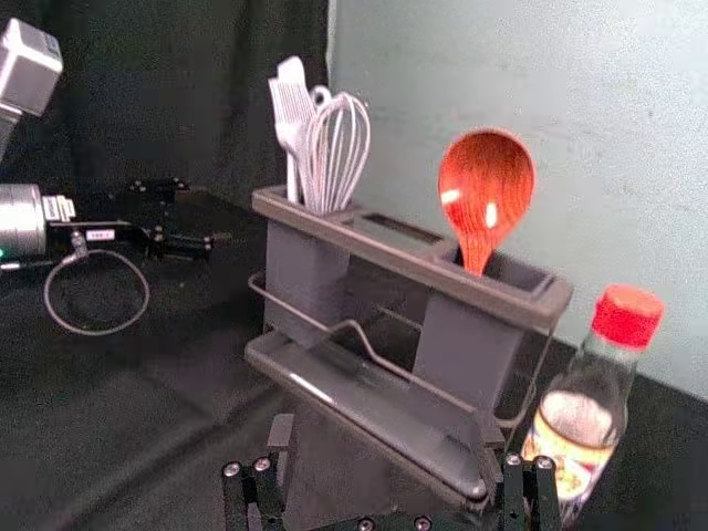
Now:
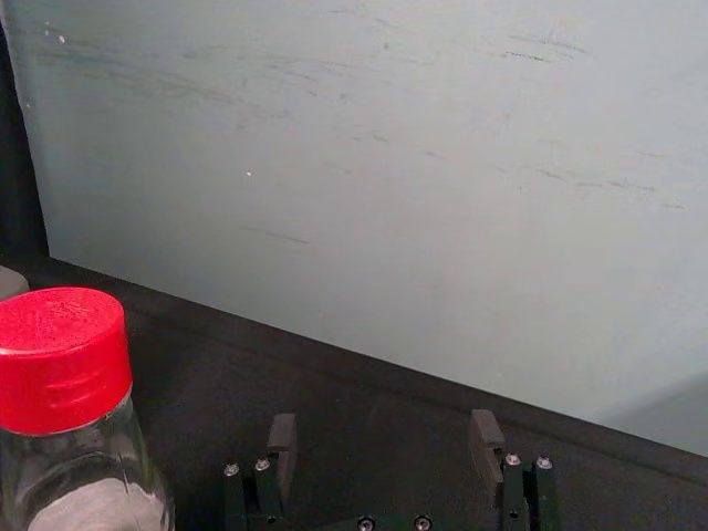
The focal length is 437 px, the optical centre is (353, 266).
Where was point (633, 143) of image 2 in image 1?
out of view
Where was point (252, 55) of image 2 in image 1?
[519, 119]
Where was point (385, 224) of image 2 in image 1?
[621, 266]
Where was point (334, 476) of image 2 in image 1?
[628, 446]
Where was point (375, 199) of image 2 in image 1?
[615, 244]
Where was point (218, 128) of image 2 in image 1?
hidden
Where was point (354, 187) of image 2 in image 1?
[595, 232]
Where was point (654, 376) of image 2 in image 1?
out of view
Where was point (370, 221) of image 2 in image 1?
[605, 263]
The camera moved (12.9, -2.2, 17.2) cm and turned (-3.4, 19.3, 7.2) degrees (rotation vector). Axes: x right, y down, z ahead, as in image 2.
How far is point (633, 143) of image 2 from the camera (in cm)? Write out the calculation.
Match in image 1: out of view, so can't triangulate
Estimated depth ≈ 52.2 cm
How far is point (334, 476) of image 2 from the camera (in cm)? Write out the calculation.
Match in image 1: (628, 446)
Lens distortion: small
Corrected for the turn = (628, 446) rotated by (3.4, -19.3, -7.2) degrees = (465, 372)
Shift in x = 465 − 334 = 131 px
Pixels from centre = 465 − 353 = 112 px
Depth = (focal length × move right − pixels from centre × move ahead) / shift = (437 × 12.9 − 112 × 17.2) / 131 = (5637.3 − 1926.4) / 131 = 3710.9 / 131 = 28.3 cm
